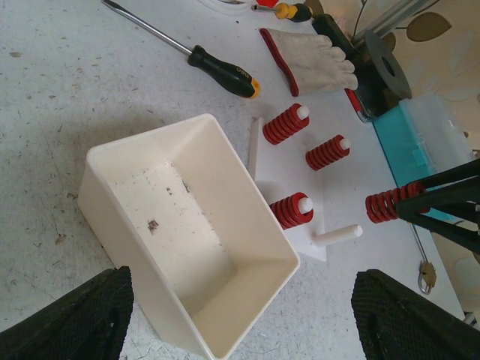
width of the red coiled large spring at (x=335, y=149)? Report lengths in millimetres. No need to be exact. 27
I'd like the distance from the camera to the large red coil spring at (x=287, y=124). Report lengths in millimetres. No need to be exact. 348
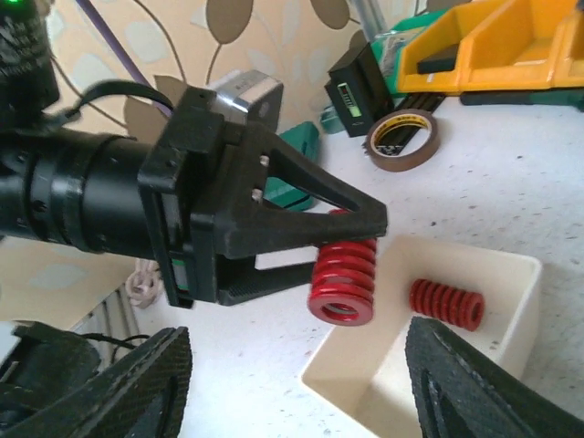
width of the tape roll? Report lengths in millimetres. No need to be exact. 96
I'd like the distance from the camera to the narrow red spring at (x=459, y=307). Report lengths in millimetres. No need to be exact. 269
